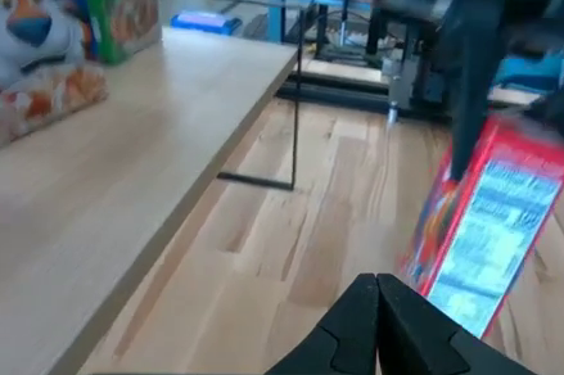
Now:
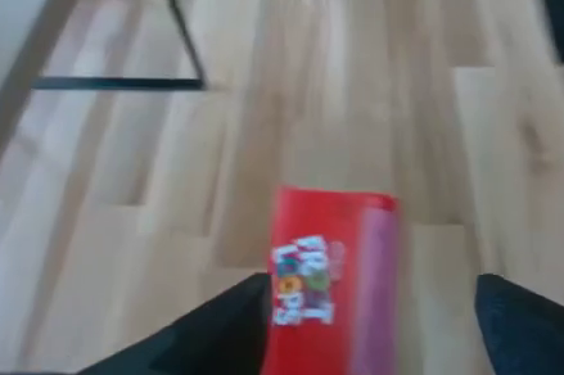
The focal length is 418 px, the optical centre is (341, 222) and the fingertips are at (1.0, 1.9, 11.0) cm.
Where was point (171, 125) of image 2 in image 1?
[265, 208]
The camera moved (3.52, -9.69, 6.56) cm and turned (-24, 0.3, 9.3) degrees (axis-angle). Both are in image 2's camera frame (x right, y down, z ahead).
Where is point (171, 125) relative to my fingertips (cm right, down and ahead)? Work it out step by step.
Same point in image 1: (265, 208)
Lens distortion: small
Without the rotation = (265, 208) rotated by (24, -0.3, -9.3) degrees = (238, 35)
Parallax in y = 35 - 125 = -90 px
Pixels from centre = 35 - 222 = -187 px
Depth = (focal length × move down - pixels from centre × move ahead) / parallax = (418 × (-9.69) - (-187) × 6.56) / (-90) = (-4050.42 - (-1226.72)) / (-90) = -2823.7 / (-90) = 31.4 cm
Right of the camera ≈ -12.9 cm
Down from the camera ≈ -7.4 cm
Offset = (right, down, depth) - fingertips = (-12.9, -7.4, 31.4) - (1.0, 1.9, 11.0) = (-13.9, -9.3, 20.4) cm
Between the fingers? no
